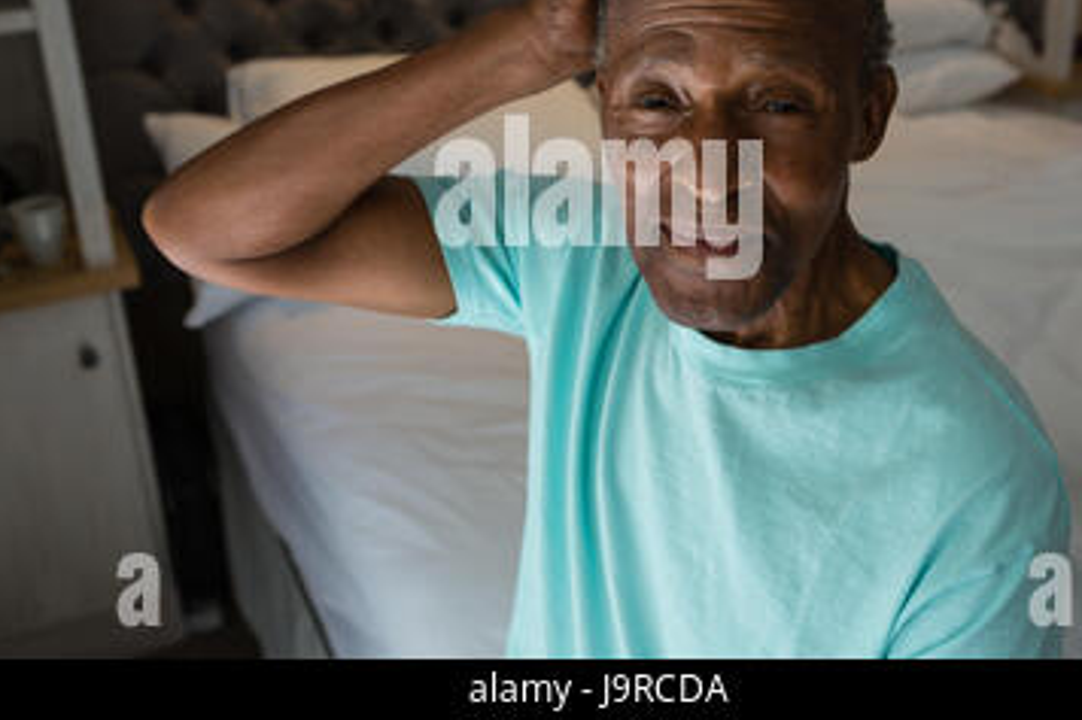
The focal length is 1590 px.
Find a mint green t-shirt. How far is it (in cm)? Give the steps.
Position in the image: (758, 472)
Opposite edges: (448, 320), (1062, 551)
Size in the image = √((1062 - 448)² + (551 - 320)²) = 656 px
True size ≈ 47.9 cm
Depth = focal length × true size / size in the image = 1590 × 47.9 / 656 = 116.1 cm
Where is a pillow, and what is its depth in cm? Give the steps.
Position in the image: (487, 129)
Opposite edges: (229, 77), (600, 135)
Size in the image = √((600 - 229)² + (135 - 77)²) = 376 px
True size ≈ 59.8 cm
Depth = focal length × true size / size in the image = 1590 × 59.8 / 376 = 252.9 cm
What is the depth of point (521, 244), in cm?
132.1
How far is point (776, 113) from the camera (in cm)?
102.5
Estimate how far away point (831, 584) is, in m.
1.148
